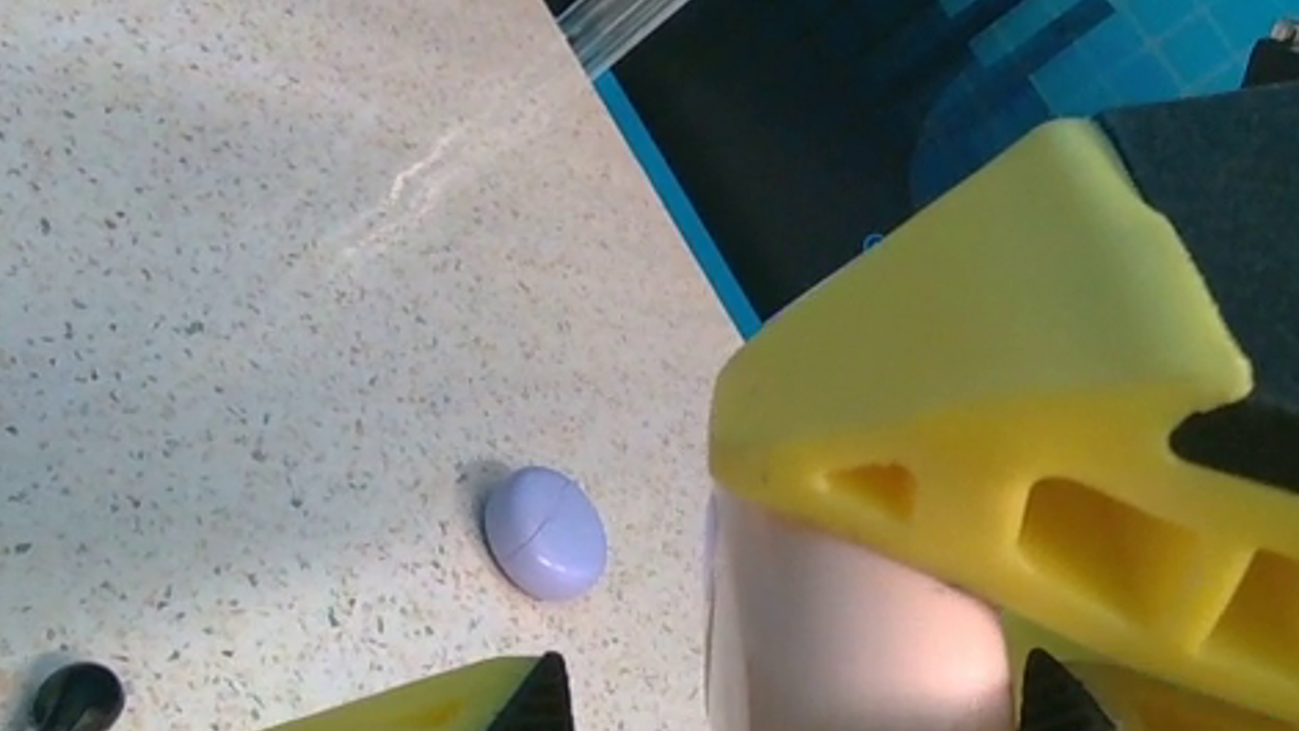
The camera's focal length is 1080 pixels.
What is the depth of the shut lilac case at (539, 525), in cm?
37.6
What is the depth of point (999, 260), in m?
0.076
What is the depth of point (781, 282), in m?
0.752
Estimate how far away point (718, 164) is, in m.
0.774
